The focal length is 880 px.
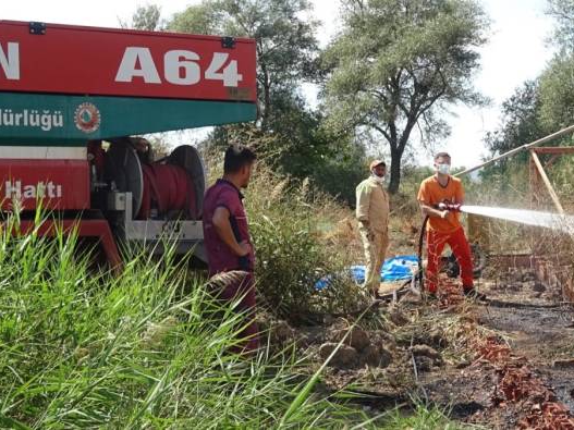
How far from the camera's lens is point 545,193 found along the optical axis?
1000 cm

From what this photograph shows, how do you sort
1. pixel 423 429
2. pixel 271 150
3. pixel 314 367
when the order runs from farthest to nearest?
pixel 271 150 > pixel 314 367 > pixel 423 429

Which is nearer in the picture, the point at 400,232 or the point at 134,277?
the point at 134,277

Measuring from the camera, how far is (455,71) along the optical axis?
40953mm

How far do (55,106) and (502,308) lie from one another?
205 inches

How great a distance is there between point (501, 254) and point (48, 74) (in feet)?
23.1

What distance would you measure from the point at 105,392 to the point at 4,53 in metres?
4.03

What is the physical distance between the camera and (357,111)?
40430 millimetres

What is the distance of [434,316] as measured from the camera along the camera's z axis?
7733mm

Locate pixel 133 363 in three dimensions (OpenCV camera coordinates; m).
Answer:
(-0.52, 0.51, 3.04)

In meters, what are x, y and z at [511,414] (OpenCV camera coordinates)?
(1.25, 1.11, 4.88)

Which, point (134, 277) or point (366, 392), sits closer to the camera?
point (134, 277)

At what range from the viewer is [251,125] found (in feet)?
31.1

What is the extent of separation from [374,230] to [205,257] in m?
3.41

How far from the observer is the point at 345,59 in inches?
1661

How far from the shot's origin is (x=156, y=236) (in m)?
6.90

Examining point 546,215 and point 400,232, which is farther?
point 400,232

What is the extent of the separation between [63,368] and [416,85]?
39.8 meters

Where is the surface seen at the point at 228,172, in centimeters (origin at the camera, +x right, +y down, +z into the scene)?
(-35, -25, 523)

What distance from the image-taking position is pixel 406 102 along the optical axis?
41.7 meters

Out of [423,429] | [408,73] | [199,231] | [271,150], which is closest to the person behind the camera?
[423,429]

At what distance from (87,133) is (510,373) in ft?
11.3

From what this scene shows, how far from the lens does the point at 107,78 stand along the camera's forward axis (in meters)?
6.61
